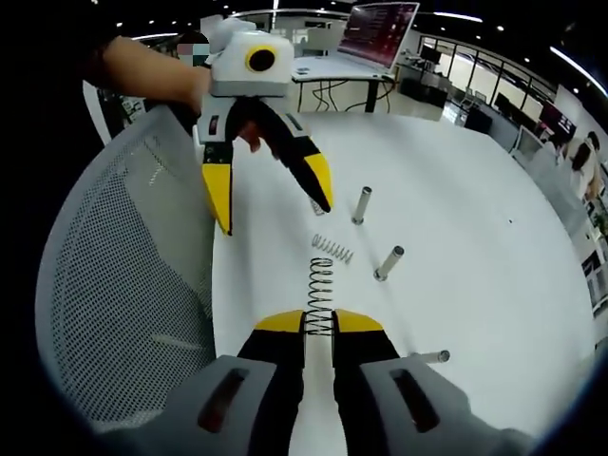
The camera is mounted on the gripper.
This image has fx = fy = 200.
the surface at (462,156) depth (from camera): 0.448m
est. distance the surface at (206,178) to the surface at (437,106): 5.597m
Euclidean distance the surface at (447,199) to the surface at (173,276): 0.449m
